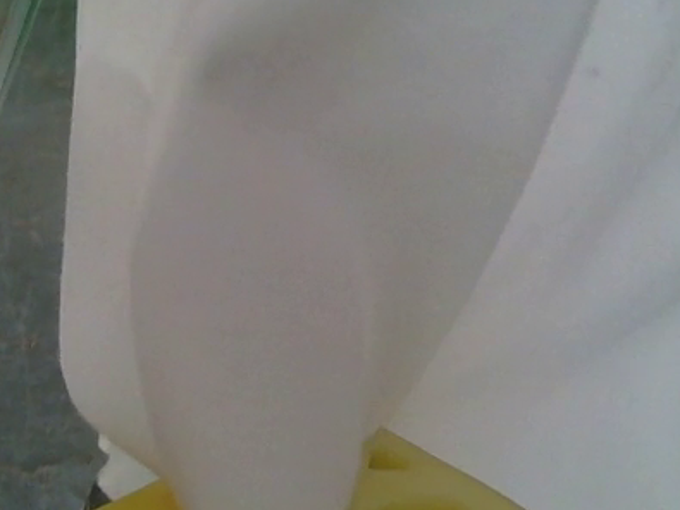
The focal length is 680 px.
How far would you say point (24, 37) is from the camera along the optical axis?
0.349m

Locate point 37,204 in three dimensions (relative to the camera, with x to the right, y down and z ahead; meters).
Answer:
(-0.156, -0.026, 0.335)

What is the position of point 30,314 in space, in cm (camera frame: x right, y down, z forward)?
(-15.5, 3.0, 32.9)

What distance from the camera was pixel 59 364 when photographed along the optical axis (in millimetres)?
309

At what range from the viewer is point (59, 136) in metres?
0.338

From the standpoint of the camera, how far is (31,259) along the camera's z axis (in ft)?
1.089

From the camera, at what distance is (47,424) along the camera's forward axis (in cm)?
32.1

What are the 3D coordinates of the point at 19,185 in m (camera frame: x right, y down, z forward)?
(-0.167, -0.036, 0.338)

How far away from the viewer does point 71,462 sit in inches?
12.50

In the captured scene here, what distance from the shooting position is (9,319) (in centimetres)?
33.0

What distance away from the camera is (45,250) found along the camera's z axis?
33.1 cm

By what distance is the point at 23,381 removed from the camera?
1.067 feet
